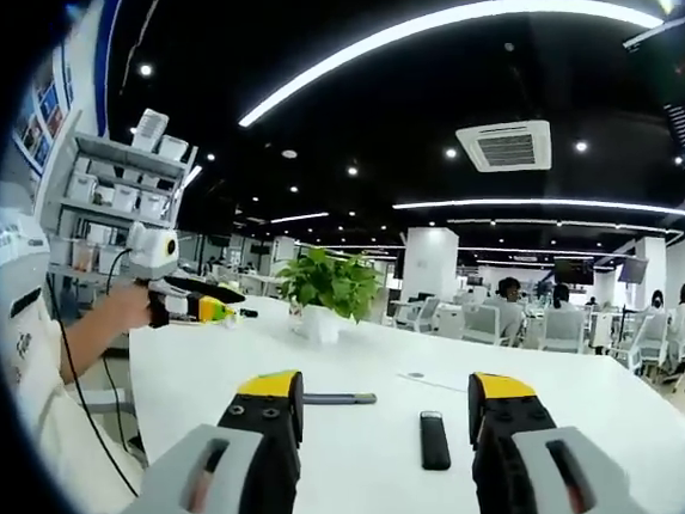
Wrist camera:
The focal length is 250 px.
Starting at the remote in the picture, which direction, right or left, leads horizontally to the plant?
left
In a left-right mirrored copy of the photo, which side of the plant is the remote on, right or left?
left
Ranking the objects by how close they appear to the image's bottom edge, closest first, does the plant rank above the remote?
no
